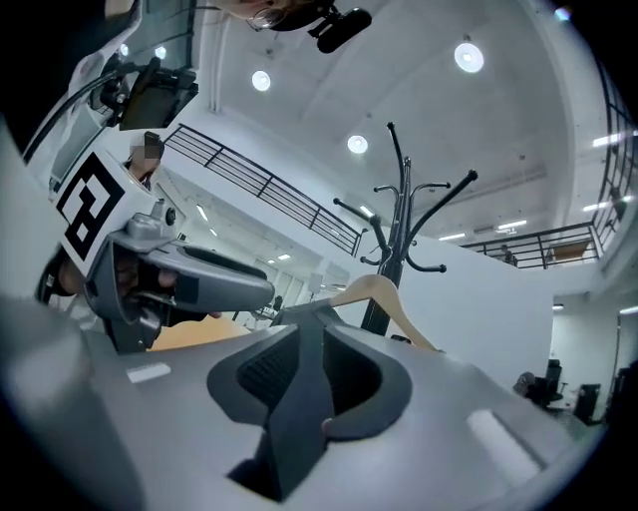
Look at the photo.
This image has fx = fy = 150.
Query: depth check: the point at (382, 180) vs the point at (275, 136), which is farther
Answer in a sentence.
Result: Comparing how far the point at (382, 180) and the point at (275, 136) are from the camera, the farther is the point at (382, 180).
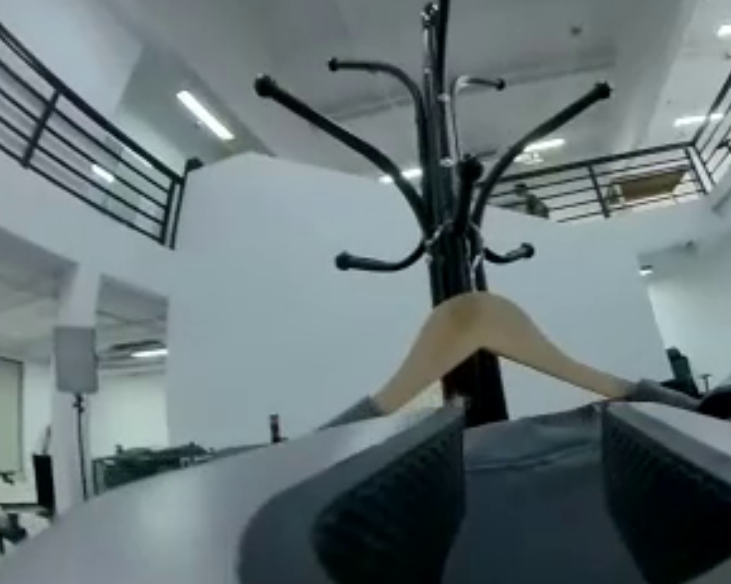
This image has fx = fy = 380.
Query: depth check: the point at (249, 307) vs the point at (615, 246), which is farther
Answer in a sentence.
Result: Comparing how far the point at (249, 307) and the point at (615, 246) are from the camera, the farther is the point at (249, 307).
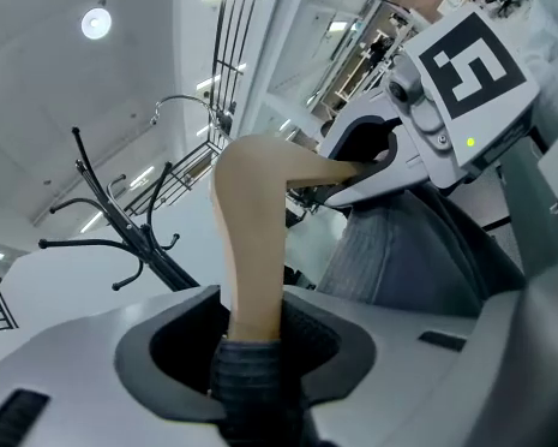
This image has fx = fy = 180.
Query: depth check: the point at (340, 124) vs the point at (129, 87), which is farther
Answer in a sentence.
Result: Comparing how far the point at (340, 124) and the point at (129, 87) are from the camera, the farther is the point at (129, 87).
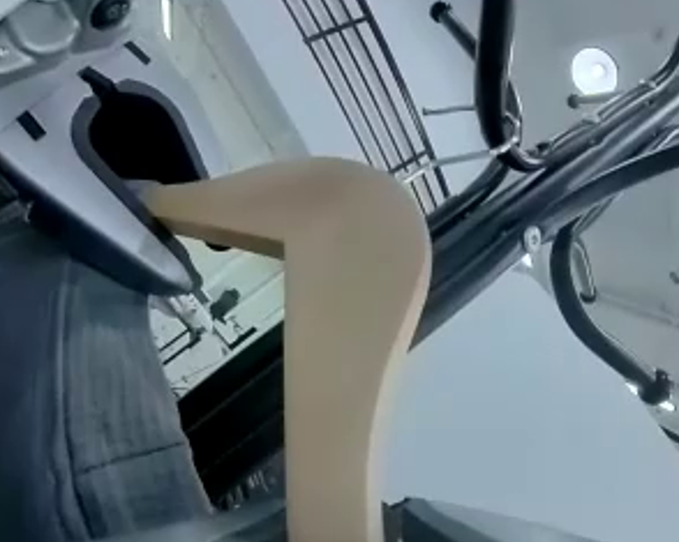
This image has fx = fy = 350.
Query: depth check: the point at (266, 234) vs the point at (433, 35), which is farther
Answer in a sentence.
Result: Comparing how far the point at (266, 234) and the point at (433, 35) are from the camera, the farther is the point at (433, 35).
